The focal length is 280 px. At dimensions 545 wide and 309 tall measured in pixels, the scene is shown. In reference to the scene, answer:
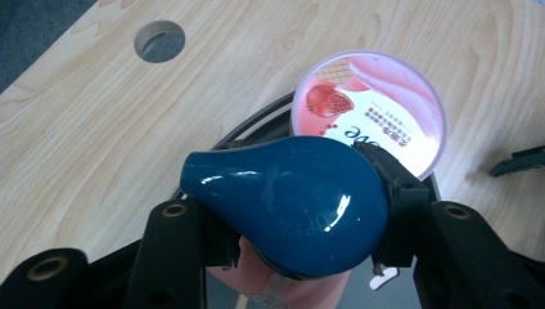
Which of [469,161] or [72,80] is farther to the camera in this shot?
[72,80]

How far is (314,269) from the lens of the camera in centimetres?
7.4

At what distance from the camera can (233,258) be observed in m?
0.087

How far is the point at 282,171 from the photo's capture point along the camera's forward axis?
0.077 meters

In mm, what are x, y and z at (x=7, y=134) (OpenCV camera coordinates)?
(-233, -18, 243)

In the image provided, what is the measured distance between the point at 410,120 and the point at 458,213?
0.367ft

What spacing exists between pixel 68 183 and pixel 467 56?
0.382 meters

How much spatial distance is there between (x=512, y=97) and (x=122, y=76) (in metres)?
0.365

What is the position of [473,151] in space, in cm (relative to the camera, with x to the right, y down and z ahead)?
(17.6, -0.3, 24.2)

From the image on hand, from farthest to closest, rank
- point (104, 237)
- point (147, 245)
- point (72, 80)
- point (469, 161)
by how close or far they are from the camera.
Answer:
point (72, 80), point (469, 161), point (104, 237), point (147, 245)

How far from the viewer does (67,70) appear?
263mm

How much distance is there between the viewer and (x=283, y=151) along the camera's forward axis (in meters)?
0.081

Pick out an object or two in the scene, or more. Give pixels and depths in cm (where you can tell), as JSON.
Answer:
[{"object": "pink cup", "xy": [378, 110], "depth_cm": 17.2}, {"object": "glossy blue teardrop-shaped cap", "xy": [289, 198], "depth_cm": 7.4}, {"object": "pink rounded container", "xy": [289, 292]}]

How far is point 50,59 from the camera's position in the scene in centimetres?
26.6

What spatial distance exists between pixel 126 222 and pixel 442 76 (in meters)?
0.309

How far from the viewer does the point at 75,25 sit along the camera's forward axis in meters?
0.278

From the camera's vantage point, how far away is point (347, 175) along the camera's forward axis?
0.251 ft

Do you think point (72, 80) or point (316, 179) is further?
point (72, 80)
